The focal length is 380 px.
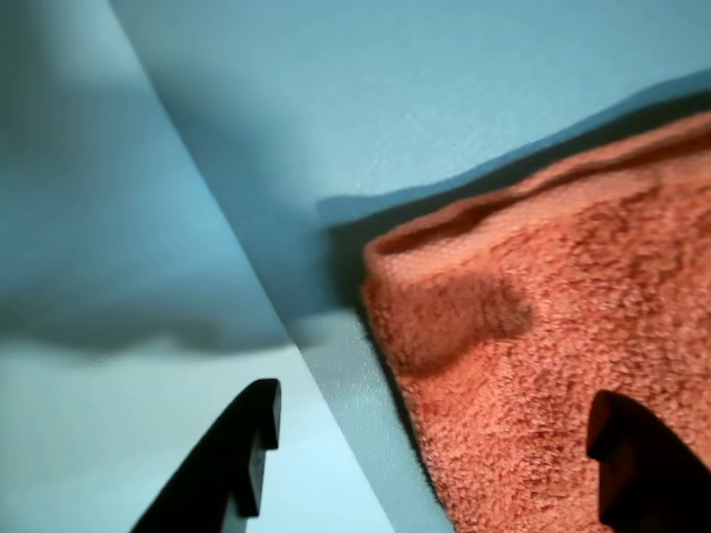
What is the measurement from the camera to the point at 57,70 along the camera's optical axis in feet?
0.30

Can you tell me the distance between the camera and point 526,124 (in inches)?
3.93

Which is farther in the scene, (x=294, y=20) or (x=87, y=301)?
(x=87, y=301)

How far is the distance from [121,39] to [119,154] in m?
0.03

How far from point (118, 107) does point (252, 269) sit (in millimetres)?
56

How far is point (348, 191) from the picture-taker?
0.364 feet

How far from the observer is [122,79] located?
9.3cm

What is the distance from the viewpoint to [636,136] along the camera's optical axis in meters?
0.10

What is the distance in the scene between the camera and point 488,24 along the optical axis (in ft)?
0.29

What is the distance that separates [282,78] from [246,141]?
0.059ft

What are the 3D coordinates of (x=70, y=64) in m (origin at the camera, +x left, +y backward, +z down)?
(0.060, -0.091, -0.054)

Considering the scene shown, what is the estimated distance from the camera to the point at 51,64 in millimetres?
91

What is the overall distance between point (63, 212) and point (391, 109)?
0.10 m

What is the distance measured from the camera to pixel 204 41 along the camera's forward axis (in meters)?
0.09

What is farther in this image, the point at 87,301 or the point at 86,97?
the point at 87,301

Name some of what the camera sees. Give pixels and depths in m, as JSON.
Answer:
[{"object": "blanket", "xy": [544, 332], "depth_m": 0.129}]

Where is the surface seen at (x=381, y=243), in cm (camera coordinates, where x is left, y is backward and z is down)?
(-1.8, -11.9, -1.5)
